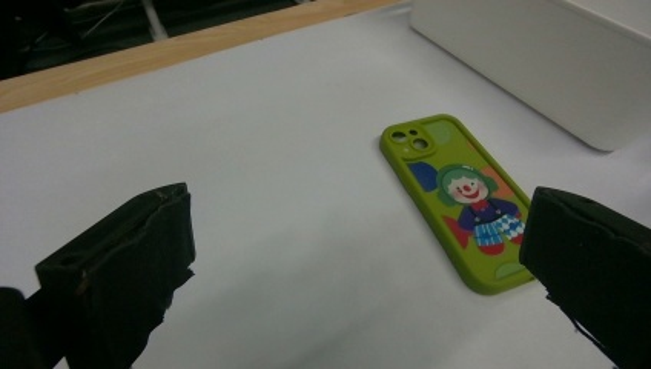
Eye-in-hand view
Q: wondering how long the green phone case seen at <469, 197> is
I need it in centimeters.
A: 14.9cm
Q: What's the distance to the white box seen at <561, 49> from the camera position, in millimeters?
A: 270mm
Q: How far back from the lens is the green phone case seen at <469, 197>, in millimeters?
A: 243mm
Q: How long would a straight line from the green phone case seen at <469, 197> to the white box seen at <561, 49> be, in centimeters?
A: 15.0cm
